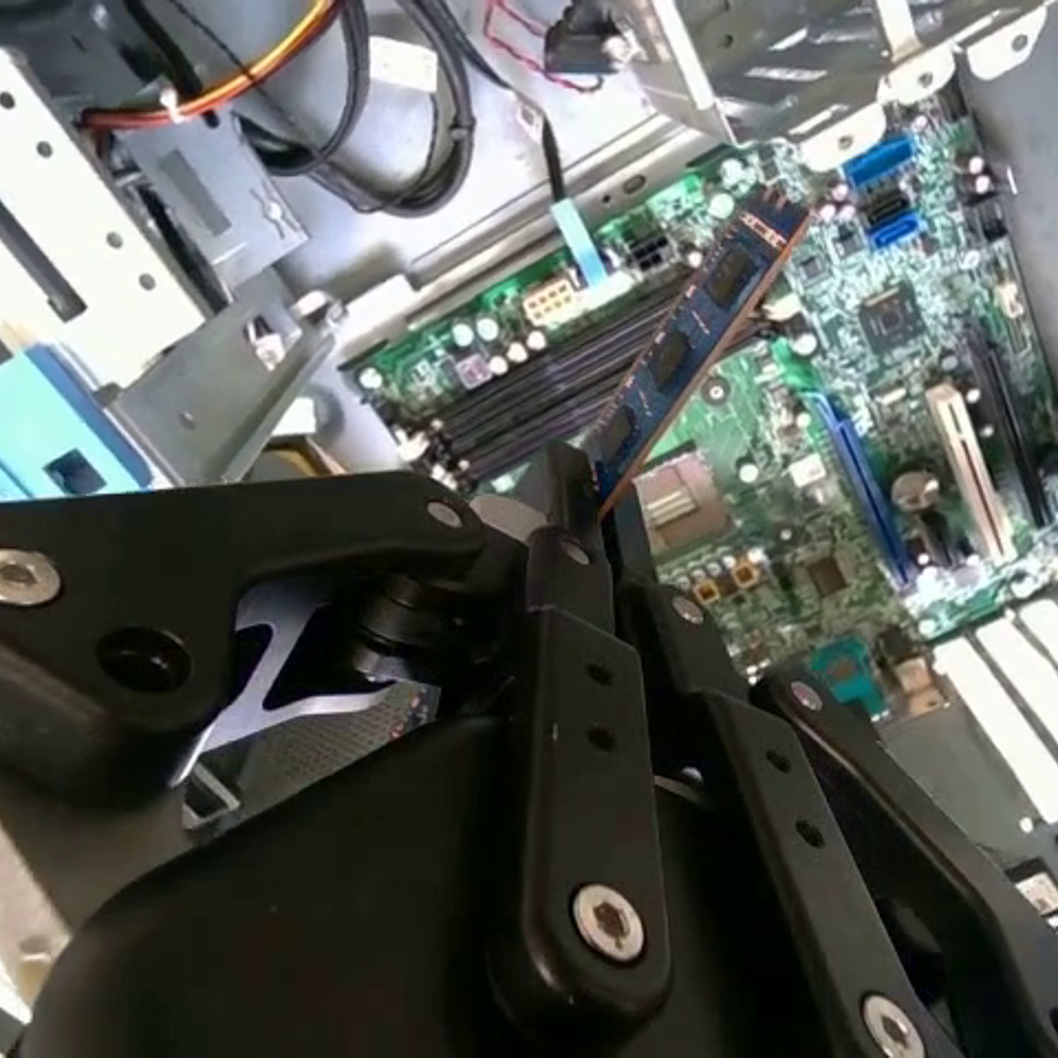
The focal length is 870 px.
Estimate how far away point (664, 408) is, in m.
0.14
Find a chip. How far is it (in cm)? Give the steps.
Location: (889, 318)
Edge pixels: (880, 293), (903, 345)
Size in the image = √((903 − 880)² + (345 − 293)²) = 57 px
True size ≈ 2.3 cm
Depth = focal length × true size / size in the image = 870 × 2.3 / 57 = 35.1 cm
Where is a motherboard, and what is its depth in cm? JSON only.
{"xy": [865, 486], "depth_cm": 36.4}
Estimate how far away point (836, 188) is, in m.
0.31
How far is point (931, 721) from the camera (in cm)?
37.8
